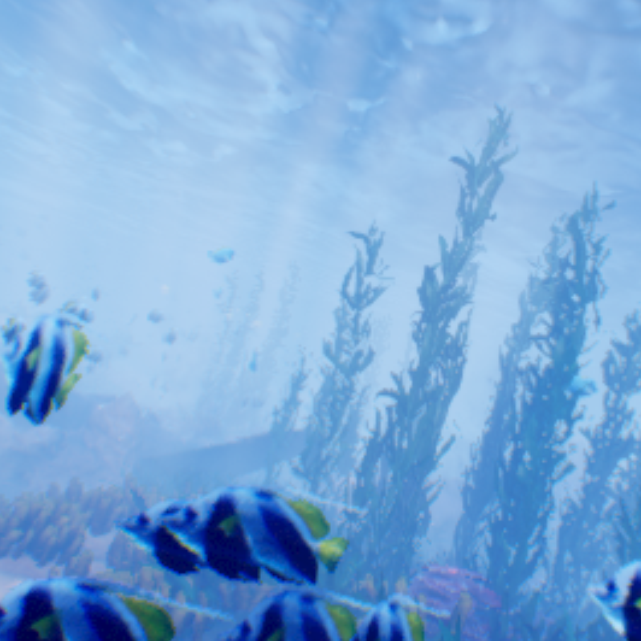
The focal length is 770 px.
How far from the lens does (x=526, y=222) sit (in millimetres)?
31566

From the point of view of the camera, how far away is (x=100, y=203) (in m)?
61.1

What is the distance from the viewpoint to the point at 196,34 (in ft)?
76.5

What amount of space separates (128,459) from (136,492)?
24.8 ft

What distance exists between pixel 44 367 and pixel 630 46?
51.0 feet

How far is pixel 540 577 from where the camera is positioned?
20.6 m

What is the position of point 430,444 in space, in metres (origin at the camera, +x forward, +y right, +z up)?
(11.83, 1.73, -1.83)

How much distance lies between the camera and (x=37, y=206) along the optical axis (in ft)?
240

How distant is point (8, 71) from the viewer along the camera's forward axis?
33.5m

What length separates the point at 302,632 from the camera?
4.02 metres

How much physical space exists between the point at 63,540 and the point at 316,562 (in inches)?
144

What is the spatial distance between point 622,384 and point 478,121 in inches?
448

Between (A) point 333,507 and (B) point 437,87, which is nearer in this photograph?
(A) point 333,507

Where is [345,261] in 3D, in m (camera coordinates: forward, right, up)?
(53.86, 2.05, 4.32)

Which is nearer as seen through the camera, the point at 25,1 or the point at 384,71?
the point at 384,71

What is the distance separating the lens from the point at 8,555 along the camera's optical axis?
11.4 m

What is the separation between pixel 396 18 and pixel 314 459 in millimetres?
10802

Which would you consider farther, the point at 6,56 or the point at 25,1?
the point at 6,56

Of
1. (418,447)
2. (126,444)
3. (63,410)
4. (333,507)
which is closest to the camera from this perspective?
(418,447)

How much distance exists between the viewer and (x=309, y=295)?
7922 cm

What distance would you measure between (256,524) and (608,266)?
109 ft

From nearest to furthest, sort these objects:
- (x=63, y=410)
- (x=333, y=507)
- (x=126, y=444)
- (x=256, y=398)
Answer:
(x=333, y=507) < (x=126, y=444) < (x=63, y=410) < (x=256, y=398)

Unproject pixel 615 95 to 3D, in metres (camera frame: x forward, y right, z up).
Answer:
(18.28, 7.54, 5.76)
